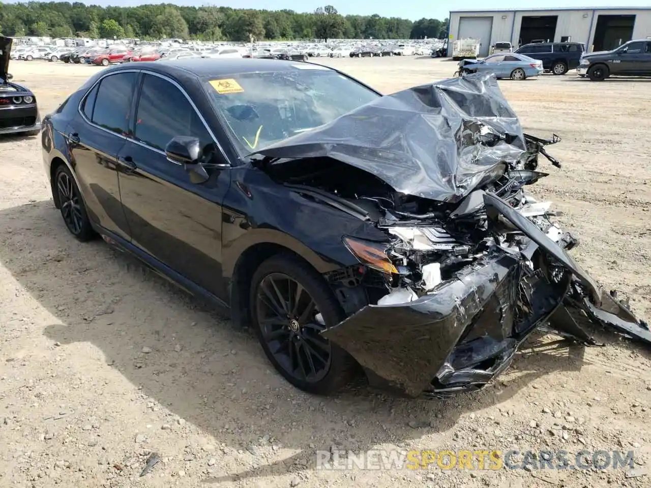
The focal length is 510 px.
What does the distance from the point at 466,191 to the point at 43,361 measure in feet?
9.70

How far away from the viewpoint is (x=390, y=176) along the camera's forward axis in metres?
2.72

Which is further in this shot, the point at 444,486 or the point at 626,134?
the point at 626,134

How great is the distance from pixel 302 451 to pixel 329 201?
131cm

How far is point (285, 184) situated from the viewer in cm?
293

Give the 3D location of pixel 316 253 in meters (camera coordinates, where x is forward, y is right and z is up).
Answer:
(2.64, -0.05, -0.05)

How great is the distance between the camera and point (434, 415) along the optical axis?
9.45ft

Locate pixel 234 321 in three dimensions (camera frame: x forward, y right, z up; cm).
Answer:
(331, -59, -50)

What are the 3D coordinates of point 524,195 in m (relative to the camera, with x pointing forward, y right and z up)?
(3.55, 1.38, 0.34)

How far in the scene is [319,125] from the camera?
3705mm

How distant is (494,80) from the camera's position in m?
4.19

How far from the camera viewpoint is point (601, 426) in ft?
9.03

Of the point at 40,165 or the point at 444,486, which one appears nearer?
the point at 444,486

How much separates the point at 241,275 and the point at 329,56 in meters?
62.0

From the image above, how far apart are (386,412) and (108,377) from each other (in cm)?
178

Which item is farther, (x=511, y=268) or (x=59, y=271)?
(x=59, y=271)

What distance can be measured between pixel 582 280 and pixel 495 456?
1.02m

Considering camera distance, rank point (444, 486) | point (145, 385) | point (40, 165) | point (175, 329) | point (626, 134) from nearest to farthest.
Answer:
point (444, 486), point (145, 385), point (175, 329), point (40, 165), point (626, 134)

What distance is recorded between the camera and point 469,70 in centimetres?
2736

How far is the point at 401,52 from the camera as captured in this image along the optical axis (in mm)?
69000

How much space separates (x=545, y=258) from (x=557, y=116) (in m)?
11.4

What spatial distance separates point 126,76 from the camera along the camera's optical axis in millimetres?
4242

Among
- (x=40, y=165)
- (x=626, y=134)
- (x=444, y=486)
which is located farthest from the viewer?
(x=626, y=134)
